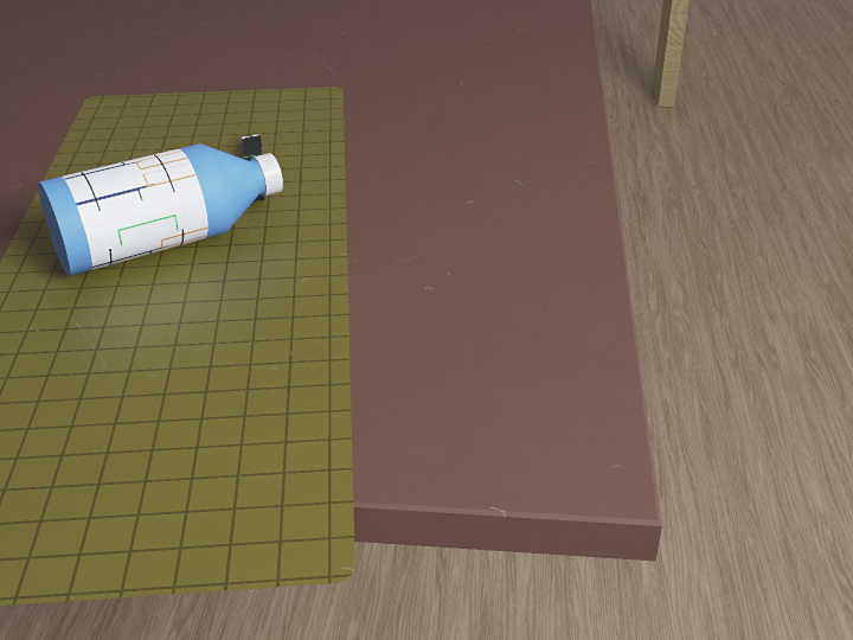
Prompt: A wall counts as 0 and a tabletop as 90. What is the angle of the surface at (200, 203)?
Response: about 15°

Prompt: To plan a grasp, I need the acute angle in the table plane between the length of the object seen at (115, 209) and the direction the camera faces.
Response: about 60°

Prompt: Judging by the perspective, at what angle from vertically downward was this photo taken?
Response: about 55°

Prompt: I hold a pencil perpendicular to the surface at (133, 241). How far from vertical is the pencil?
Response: about 78°

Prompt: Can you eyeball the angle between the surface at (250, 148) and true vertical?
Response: about 90°

